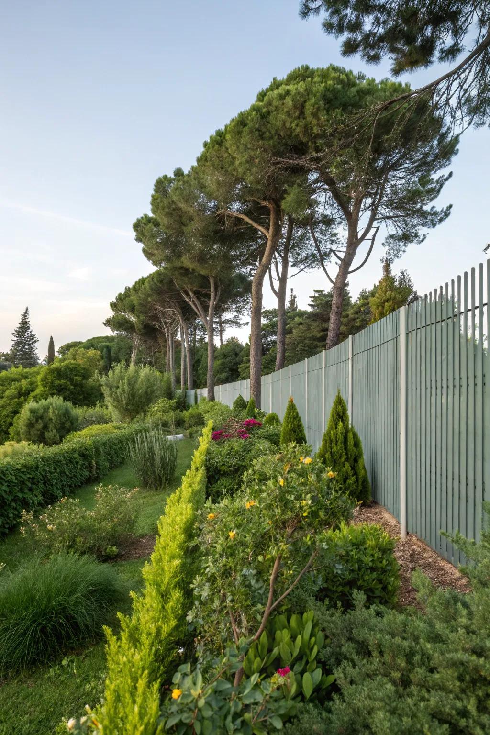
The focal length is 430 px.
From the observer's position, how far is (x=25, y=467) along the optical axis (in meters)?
7.29

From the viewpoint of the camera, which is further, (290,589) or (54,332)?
(54,332)

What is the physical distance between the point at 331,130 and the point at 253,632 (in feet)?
21.4

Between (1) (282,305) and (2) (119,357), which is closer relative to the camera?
(1) (282,305)

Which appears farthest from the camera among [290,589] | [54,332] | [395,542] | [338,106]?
[54,332]

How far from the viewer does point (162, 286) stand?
31281mm

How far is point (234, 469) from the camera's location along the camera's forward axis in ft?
22.5

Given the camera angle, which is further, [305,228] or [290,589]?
[305,228]

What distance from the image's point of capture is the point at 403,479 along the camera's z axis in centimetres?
439

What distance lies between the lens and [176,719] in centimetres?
125

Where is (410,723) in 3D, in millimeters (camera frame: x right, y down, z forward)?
(486, 1045, 1256)

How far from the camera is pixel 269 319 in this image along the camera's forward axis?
145 feet

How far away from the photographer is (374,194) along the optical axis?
1306cm

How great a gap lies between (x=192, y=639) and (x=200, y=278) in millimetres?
25494

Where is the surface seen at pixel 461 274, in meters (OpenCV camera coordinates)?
(1.58, -0.68, 3.12)

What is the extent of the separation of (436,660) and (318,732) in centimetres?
46

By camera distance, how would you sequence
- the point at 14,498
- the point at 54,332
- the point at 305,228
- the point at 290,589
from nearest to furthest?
the point at 290,589, the point at 14,498, the point at 305,228, the point at 54,332

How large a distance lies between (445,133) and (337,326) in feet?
26.2

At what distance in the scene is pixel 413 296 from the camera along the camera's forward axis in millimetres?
24750

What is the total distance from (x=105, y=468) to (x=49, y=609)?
8219 millimetres

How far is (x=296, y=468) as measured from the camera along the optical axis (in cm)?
229

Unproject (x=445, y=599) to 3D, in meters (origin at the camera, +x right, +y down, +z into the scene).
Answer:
(0.83, 0.96, 1.77)

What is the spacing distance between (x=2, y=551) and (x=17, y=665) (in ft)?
10.5
